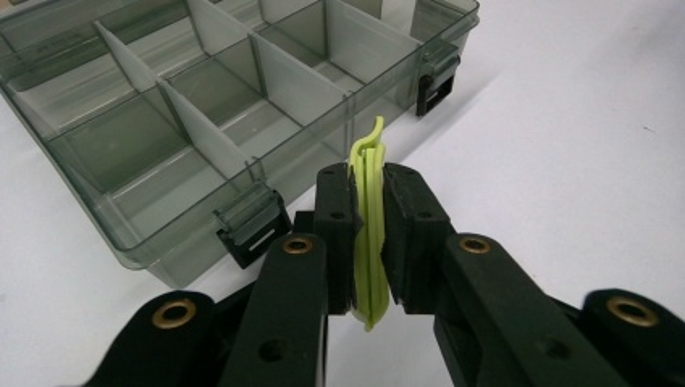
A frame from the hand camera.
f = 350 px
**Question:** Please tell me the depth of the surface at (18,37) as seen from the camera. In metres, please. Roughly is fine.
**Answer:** about 0.22 m

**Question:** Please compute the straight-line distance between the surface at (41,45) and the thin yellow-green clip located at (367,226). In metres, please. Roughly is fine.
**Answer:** about 0.18 m

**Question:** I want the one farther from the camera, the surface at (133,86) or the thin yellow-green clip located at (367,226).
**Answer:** the surface at (133,86)

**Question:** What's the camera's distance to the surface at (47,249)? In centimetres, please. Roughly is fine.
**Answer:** about 15 cm

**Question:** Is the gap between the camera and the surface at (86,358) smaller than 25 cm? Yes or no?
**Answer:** yes

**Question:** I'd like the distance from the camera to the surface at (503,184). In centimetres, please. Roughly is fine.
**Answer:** about 17 cm

